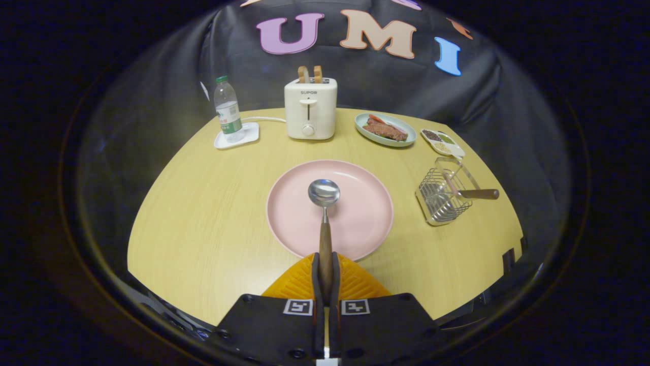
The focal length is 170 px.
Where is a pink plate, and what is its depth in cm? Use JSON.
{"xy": [359, 215], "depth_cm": 27.0}
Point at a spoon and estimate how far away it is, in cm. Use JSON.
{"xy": [323, 191], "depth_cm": 22.4}
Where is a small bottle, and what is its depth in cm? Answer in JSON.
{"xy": [226, 105], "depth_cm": 31.0}
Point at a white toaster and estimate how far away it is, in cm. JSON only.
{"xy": [310, 97], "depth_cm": 31.1}
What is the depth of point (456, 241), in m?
0.238
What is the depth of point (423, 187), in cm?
29.1
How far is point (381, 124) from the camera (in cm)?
44.9
